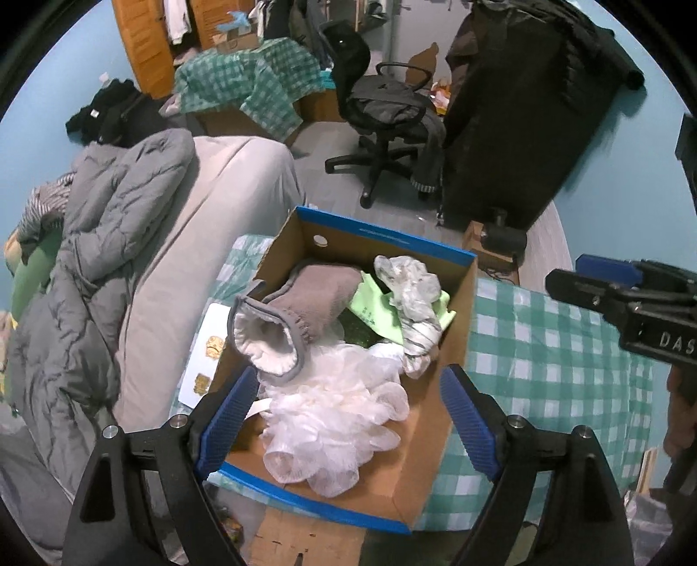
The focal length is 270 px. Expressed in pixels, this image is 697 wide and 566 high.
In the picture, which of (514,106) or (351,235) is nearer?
(351,235)

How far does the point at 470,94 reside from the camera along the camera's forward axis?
26.96 inches

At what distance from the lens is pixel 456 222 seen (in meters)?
1.304

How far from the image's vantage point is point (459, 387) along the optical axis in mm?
95

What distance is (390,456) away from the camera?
0.287 m

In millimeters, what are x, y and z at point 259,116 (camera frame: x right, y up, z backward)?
(-450, 908, -1101)

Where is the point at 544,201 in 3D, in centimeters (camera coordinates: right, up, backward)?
(87.0, 40.5, -88.8)

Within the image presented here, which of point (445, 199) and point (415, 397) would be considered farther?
point (445, 199)

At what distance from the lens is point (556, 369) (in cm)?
32.4

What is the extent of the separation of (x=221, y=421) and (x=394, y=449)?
282mm

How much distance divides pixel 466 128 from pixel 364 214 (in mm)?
675

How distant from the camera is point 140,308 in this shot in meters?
0.623

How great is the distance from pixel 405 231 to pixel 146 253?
1.120 m

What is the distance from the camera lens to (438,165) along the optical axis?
3.545 feet

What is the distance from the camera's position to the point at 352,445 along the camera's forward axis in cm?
20.5

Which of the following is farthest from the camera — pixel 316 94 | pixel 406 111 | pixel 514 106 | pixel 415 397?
pixel 316 94

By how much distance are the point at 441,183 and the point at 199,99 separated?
1.455 meters

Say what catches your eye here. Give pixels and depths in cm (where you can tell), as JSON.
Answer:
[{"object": "dark cabinet", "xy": [523, 109], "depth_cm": 57.9}, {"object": "white card", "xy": [200, 352], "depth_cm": 33.3}, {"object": "green-and-white checked cloth", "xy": [545, 348], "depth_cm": 33.9}, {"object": "light green cloth", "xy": [375, 305], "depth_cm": 31.2}, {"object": "grey-brown fleece-lined slipper", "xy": [305, 301], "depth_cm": 23.9}, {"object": "grey duvet", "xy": [109, 218]}]
